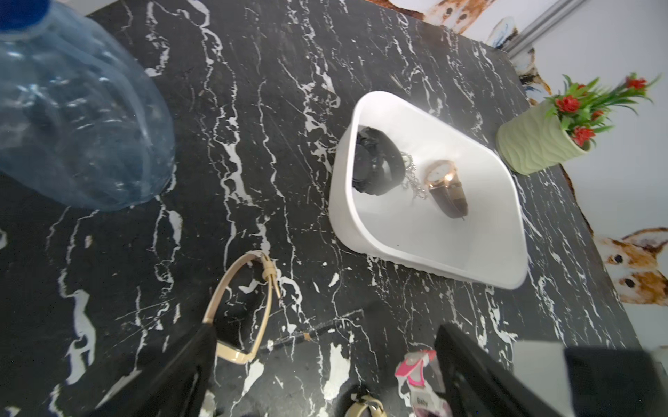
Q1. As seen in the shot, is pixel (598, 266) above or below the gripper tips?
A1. Pixel (598, 266) appears above the gripper tips in the shot.

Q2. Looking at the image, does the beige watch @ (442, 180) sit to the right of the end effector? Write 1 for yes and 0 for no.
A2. 1

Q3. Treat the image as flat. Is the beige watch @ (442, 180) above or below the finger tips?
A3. In the image, the beige watch @ (442, 180) is above the finger tips.

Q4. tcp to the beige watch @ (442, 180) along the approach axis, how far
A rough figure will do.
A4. Looks like 22 centimetres.

